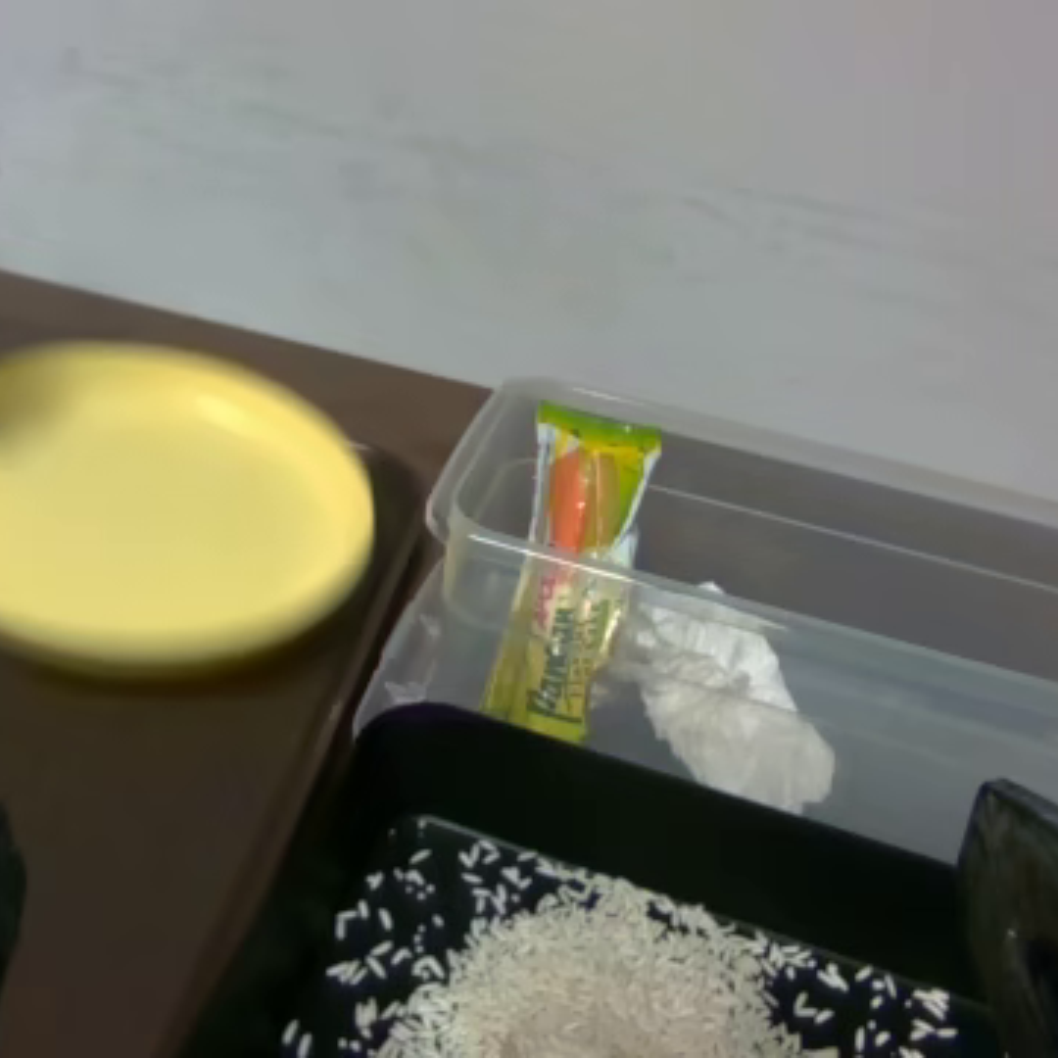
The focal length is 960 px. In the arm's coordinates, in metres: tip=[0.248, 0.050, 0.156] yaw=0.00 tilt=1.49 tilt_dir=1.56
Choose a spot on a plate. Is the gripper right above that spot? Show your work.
Plate: pixel (130, 524)
Where the gripper would land: below the image
Error right in the image ≈ -0.123 m
Error up in the image ≈ 0.267 m
Image right, in the arm's axes = (cos(yaw), sin(yaw)) = (cos(0.00), sin(0.00)) = (1.000, 0.000)
Image up, in the arm's axes = (-sin(yaw), cos(yaw)) = (0.000, 1.000)
Move = error right × image right + error up × image up = -0.123 × (1.000, 0.000) + 0.267 × (0.000, 1.000) = (-0.123, 0.267) m
New position = tip + move = (0.248, 0.050) + (-0.123, 0.267) = (0.125, 0.317) m
Length of the move = √((-0.123)² + 0.267²) = 0.294 m
Lined up (within 0.02 m)? 0.294 ≥ 0.02, so no
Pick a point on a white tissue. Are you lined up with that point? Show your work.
White tissue: pixel (736, 733)
Where the gripper would land: below the image
Error right in the image ≈ 0.109 m
Error up in the image ≈ 0.187 m
Image right, in the arm's axes = (cos(yaw), sin(yaw)) = (cos(0.00), sin(0.00)) = (1.000, 0.000)
Image up, in the arm's axes = (-sin(yaw), cos(yaw)) = (0.000, 1.000)
Move = error right × image right + error up × image up = 0.109 × (1.000, 0.000) + 0.187 × (0.000, 1.000) = (0.109, 0.187) m
New position = tip + move = (0.248, 0.050) + (0.109, 0.187) = (0.357, 0.237) m
Length of the move = √(0.109² + 0.187²) = 0.216 m
Lined up (within 0.02 m)? 0.216 ≥ 0.02, so no
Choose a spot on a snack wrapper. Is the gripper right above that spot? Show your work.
Snack wrapper: pixel (601, 454)
Where the gripper would land: below the image
Error right in the image ≈ 0.055 m
Error up in the image ≈ 0.253 m
Image right, in the arm's axes = (cos(yaw), sin(yaw)) = (cos(0.00), sin(0.00)) = (1.000, 0.000)
Image up, in the arm's axes = (-sin(yaw), cos(yaw)) = (0.000, 1.000)
Move = error right × image right + error up × image up = 0.055 × (1.000, 0.000) + 0.253 × (0.000, 1.000) = (0.055, 0.253) m
New position = tip + move = (0.248, 0.050) + (0.055, 0.253) = (0.303, 0.303) m
Length of the move = √(0.055² + 0.253²) = 0.259 m
Lined up (within 0.02 m)? 0.259 ≥ 0.02, so no
